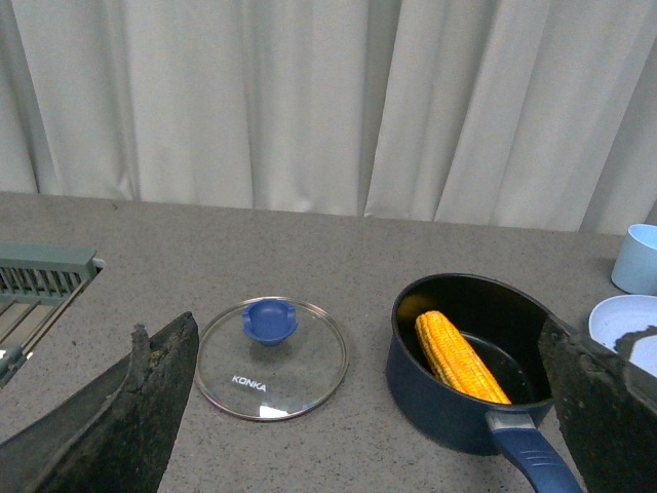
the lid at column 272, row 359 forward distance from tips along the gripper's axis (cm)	25
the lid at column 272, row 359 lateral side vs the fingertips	left
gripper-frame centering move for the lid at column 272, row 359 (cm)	7 to the left, then 25 down
